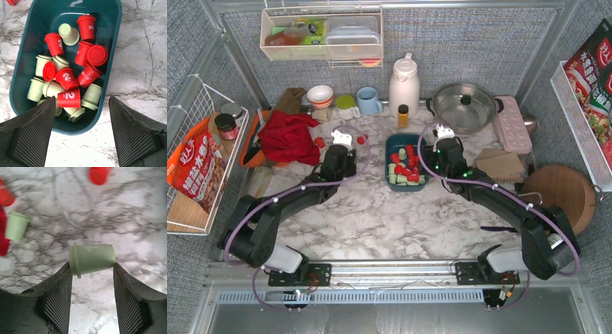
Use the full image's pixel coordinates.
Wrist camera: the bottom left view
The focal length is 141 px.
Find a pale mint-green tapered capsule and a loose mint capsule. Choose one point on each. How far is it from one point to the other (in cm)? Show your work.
Pale mint-green tapered capsule: pixel (92, 259), depth ≈ 13.2 cm
Loose mint capsule: pixel (16, 226), depth ≈ 21.8 cm
Gap across the image ≈ 13.0 cm
Depth gap = 21.8 − 13.2 = 8.6 cm
Distance = √(gap across the image² + depth gap²) = √(13.0² + 8.6²) = 15.6 cm
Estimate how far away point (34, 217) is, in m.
0.249
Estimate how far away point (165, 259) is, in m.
0.237
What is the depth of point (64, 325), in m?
0.099
